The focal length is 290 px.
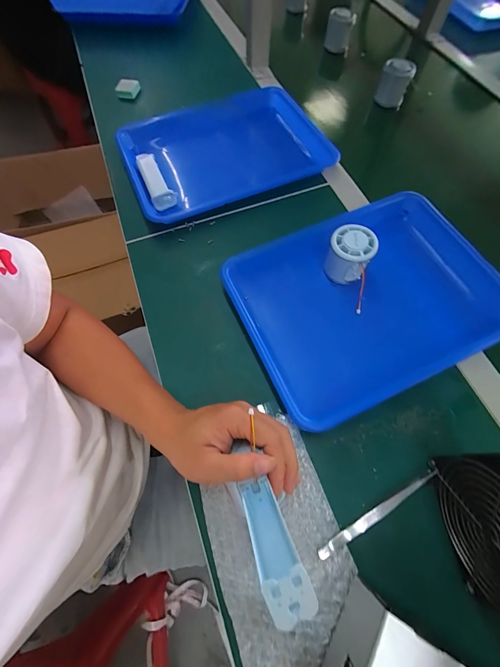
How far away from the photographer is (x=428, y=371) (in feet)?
1.08

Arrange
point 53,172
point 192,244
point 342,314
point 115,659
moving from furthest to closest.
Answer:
point 53,172, point 115,659, point 192,244, point 342,314

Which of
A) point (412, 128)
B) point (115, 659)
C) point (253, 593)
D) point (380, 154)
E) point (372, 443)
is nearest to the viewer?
point (253, 593)

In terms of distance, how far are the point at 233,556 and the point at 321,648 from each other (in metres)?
0.10

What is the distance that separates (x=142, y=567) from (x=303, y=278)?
1.606 ft

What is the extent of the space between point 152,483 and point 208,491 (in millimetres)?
172

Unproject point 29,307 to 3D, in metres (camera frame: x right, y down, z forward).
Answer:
(-0.220, -0.026, 0.285)

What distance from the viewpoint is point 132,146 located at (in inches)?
20.94

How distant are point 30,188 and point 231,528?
56.78 inches

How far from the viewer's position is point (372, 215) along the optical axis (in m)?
0.42

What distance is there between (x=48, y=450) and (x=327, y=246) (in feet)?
1.33

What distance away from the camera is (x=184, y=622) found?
32.90 inches

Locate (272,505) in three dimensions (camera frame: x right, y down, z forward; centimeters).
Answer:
(1.9, 15.0, 24.8)

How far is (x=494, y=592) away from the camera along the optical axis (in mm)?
233

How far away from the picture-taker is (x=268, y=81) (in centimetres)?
61.6

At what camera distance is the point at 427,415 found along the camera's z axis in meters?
0.33

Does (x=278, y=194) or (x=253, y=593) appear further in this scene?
(x=278, y=194)

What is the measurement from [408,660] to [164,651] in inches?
31.88

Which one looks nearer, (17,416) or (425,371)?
(17,416)

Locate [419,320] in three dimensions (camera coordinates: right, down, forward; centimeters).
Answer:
(22.3, -1.8, 37.5)

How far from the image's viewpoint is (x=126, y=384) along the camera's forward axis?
31.4 centimetres

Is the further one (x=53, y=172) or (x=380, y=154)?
(x=53, y=172)

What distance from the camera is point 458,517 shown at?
267 mm
